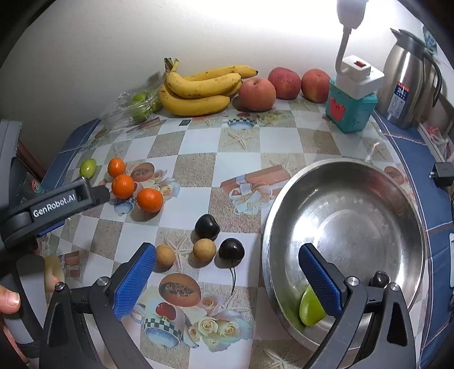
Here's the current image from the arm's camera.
**Turning the camera which way, left or right, would succeed in moving the teal plug box @ <350, 114> toward the centre of the frame?
a. right
b. left**
a

**Towing the green fruit @ <312, 313> and the dark fruit @ <207, 228> away from the lens together, is the green fruit @ <312, 313> the trailing one?
a. yes
b. no**
a

**Viewing this photo on a small screen that starts at the top and scrolls down, which of the dark fruit @ <207, 228> or the green fruit @ <312, 313> comes into view last?
a. the green fruit
b. the dark fruit**
a

**Pushing the green fruit @ <312, 313> rightward: does that bring it nearer the image centre?
a. no
b. yes**
a

**If this photo were turned upside down, would the dark fruit @ <207, 228> show up to the left or right of the green fruit @ <312, 313>?
a. right
b. left**
a

**Judging sizes from this photo as if everything were the same distance away, would you underestimate or overestimate the size of the dark fruit @ <207, 228> relative to the green fruit @ <312, 313>?
a. overestimate
b. underestimate**
b

